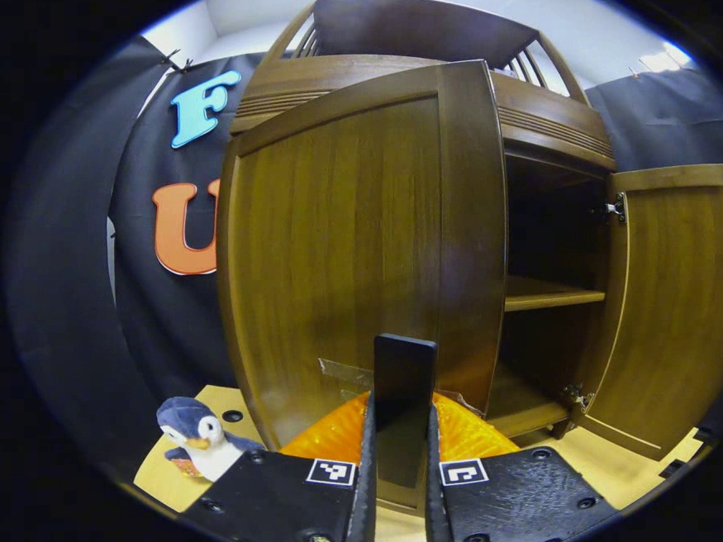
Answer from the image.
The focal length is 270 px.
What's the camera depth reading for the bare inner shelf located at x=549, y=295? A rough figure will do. About 302 millimeters.
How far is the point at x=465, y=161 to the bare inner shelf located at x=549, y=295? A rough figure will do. About 301 millimeters.
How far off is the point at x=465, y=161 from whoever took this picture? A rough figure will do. About 116 millimeters.
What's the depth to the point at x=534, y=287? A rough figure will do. About 359 millimeters.
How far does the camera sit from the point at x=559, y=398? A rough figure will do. About 357 millimeters.
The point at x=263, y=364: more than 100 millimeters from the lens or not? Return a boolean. True
